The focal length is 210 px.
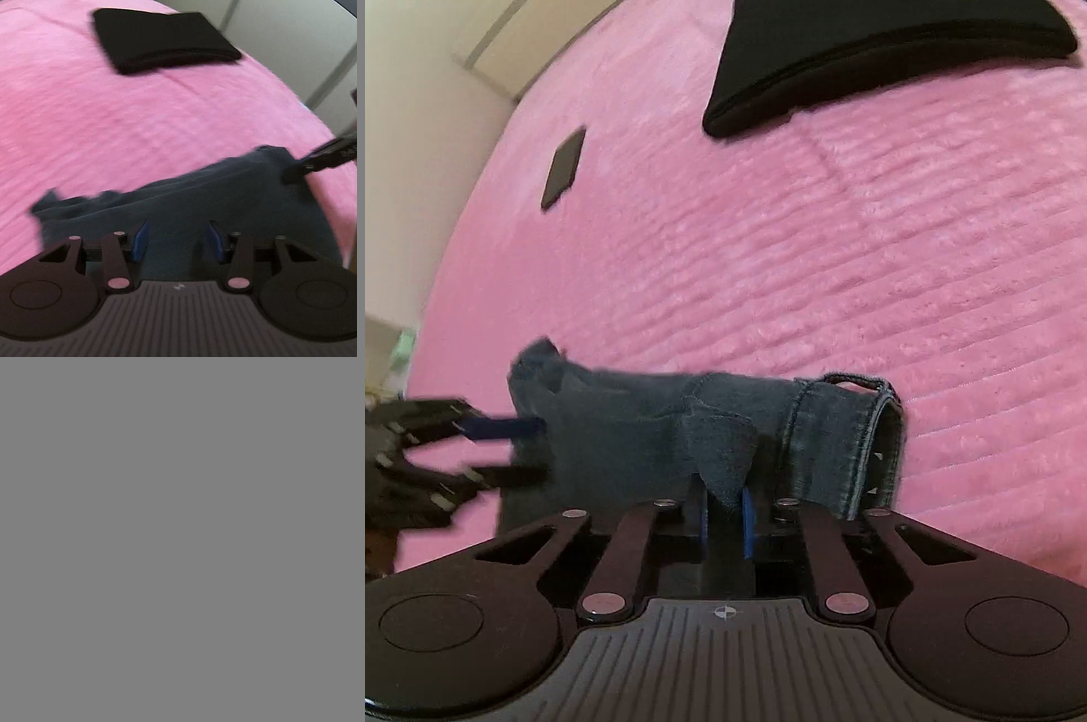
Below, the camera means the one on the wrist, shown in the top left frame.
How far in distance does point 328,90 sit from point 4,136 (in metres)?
1.518

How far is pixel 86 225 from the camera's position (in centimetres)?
16.3

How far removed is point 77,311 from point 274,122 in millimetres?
394

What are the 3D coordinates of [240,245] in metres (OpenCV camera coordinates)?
(0.027, 0.030, 0.084)

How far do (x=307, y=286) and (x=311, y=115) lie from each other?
0.502m

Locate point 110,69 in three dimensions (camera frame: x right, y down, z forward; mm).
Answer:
(-118, -188, 303)

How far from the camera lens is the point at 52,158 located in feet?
0.693

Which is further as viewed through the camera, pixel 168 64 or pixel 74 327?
pixel 168 64

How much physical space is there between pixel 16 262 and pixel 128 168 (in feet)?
0.556

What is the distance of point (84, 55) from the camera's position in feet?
1.003

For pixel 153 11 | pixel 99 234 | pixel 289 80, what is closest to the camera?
pixel 99 234

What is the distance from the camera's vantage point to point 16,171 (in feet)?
0.626

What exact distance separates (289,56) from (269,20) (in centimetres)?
27.4

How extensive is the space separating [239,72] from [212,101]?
0.514 ft

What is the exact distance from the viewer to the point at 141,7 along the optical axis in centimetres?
48.1

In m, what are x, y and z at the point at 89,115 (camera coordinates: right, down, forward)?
(-0.121, -0.086, 0.252)

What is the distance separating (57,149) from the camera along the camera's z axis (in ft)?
0.717

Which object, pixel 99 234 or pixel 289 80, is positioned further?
pixel 289 80

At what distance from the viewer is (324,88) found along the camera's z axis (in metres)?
0.986

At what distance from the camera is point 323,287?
0.047 m

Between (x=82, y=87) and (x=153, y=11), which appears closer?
(x=82, y=87)

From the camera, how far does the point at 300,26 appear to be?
82.7 cm

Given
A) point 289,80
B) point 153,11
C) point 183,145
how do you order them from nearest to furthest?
point 183,145, point 153,11, point 289,80
